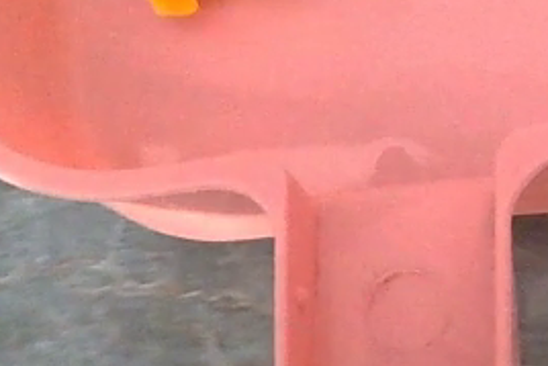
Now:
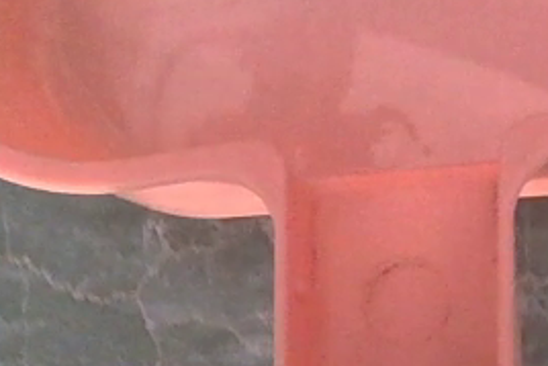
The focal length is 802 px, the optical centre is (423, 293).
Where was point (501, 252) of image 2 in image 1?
moved
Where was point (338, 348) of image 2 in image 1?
moved
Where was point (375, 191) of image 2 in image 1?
moved
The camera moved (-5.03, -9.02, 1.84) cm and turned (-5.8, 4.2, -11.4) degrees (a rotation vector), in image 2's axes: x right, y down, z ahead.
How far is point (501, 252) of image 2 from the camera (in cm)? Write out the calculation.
Same point in image 1: it moved, so can't triangulate
Depth ~ 8.4 cm
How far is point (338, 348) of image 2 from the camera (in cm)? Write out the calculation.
Same point in image 1: it moved, so can't triangulate
Depth ~ 9.1 cm
